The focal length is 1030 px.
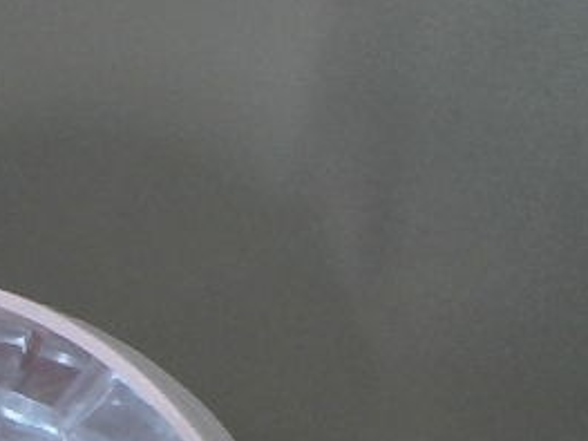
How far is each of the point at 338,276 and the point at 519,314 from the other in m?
0.056

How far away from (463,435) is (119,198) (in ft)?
0.433

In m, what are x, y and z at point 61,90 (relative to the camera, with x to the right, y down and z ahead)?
(-0.076, -0.043, 0.347)

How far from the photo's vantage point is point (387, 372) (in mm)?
312

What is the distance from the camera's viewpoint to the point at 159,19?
0.339 metres

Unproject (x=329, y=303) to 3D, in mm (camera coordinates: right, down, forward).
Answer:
(11, 25, 318)

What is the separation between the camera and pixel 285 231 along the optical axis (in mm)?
323

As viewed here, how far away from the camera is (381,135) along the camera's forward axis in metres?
0.317

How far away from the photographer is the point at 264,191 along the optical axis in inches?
12.83

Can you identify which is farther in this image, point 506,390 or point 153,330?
point 153,330

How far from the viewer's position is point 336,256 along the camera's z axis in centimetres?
31.9

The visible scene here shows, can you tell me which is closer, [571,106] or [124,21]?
[571,106]

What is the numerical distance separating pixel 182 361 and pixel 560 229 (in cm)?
12.4

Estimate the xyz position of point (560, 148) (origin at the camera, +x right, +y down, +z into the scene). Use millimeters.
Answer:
(79, -21, 302)

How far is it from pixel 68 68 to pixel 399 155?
0.377ft

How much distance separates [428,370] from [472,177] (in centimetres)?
5.9

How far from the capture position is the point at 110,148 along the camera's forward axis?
341mm

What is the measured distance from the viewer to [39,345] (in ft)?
0.930

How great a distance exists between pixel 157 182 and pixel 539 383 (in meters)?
0.135

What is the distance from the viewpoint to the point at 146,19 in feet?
1.117

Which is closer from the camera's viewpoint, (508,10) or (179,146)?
(508,10)
